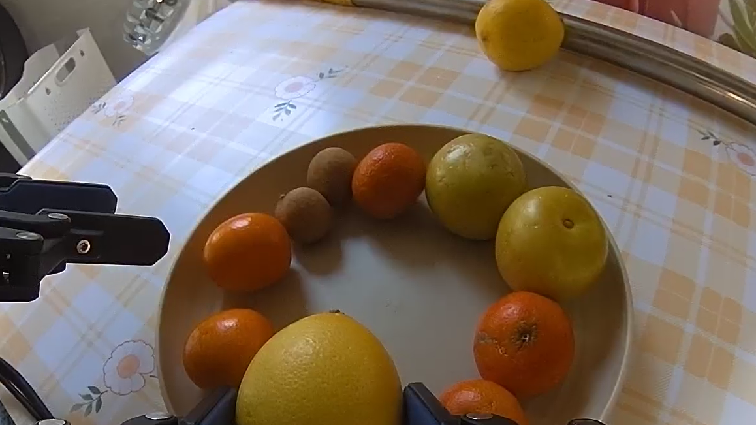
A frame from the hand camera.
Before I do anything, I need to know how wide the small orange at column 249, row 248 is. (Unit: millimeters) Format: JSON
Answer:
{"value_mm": 39}
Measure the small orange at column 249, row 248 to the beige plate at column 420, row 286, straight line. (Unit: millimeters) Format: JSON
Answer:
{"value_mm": 76}
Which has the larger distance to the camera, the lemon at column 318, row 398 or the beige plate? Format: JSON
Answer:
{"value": "beige plate"}
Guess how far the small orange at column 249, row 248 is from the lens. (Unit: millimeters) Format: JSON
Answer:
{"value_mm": 207}
